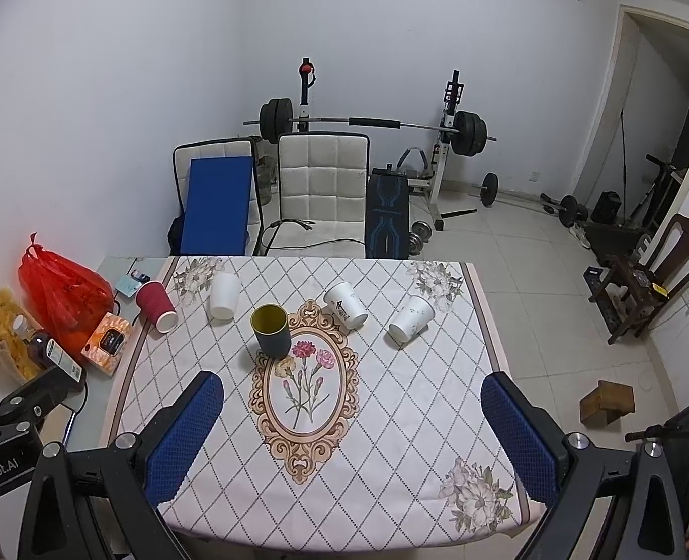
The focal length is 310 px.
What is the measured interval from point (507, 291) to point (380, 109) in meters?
1.601

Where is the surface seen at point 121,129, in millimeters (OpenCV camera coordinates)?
(-815, -553, 814)

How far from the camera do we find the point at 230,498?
42.9 centimetres

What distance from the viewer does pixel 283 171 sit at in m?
1.342

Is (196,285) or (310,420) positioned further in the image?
(196,285)

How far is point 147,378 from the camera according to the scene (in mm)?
583

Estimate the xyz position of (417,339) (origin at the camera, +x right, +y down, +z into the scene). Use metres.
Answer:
(0.167, 0.136, 0.688)

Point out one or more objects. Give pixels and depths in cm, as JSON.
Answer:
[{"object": "dark green cylindrical cup", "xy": [270, 329], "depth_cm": 62.6}]

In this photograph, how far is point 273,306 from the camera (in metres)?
0.608

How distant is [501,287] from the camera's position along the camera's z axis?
72.64 inches

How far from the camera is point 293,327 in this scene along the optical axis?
70.2 centimetres

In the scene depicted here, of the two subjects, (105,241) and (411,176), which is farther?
(411,176)

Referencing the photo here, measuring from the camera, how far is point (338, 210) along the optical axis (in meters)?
1.464

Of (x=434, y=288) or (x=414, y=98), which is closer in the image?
(x=434, y=288)

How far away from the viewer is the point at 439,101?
2.016m

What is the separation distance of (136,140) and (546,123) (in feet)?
9.541

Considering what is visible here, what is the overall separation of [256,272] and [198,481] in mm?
549

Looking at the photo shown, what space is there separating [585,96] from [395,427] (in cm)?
302.6
